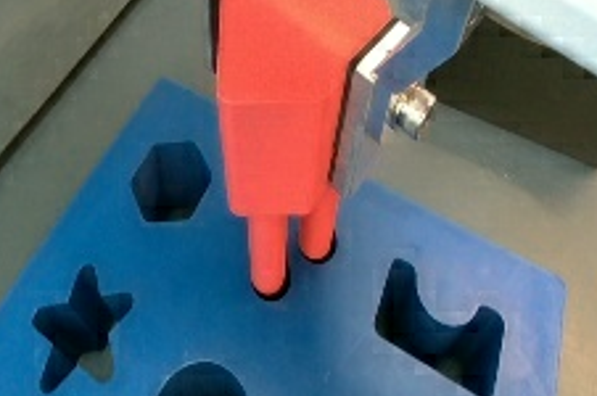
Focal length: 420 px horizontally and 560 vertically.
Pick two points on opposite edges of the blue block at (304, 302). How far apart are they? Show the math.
Actual span ~ 25.6 cm
Edge pixels: (3, 302), (561, 302)
Span in pixels = 561 - 3 = 558 px
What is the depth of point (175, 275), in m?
0.197
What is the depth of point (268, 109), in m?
0.114
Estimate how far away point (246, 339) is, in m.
0.182
